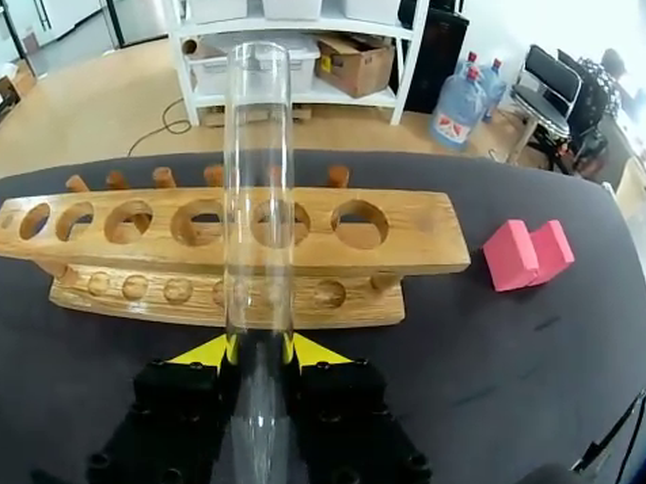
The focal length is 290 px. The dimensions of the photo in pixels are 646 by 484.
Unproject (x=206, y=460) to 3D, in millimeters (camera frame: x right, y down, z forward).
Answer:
(-24, 53, 49)

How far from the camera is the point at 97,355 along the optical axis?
0.132 metres

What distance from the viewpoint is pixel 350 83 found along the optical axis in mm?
1292

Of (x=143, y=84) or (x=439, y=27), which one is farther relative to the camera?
(x=143, y=84)

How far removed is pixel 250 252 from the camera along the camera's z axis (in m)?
0.086

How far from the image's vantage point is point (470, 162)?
0.273 m

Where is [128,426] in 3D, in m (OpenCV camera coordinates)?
(-0.047, 0.050, 0.050)

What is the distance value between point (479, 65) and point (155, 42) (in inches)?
118.14

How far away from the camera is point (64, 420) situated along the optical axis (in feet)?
0.331

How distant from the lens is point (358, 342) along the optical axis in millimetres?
167

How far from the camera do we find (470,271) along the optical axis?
204 millimetres

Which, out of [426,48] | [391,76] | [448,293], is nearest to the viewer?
[448,293]

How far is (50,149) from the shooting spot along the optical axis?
1216 mm

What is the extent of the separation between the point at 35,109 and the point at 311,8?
2725mm

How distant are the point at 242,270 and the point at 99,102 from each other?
2.403m

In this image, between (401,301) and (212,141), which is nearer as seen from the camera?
(401,301)

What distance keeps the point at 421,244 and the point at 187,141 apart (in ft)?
4.968
